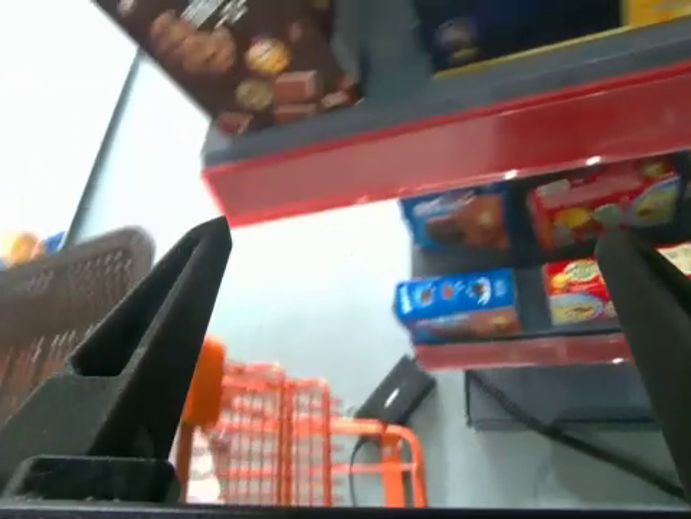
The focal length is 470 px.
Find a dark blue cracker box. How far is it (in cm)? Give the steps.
Location: (472, 30)
Edges: (419, 35), (586, 35)
Apparent span = 586 - 419 = 167 px
Real span ≈ 7.2 cm
Depth = focal length · real span / apparent span = 470 · 7.2 / 167 = 20.3 cm
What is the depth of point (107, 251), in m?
0.36
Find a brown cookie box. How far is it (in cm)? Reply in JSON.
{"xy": [246, 56], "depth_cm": 21.7}
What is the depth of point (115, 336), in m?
0.09
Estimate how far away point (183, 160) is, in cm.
177.9
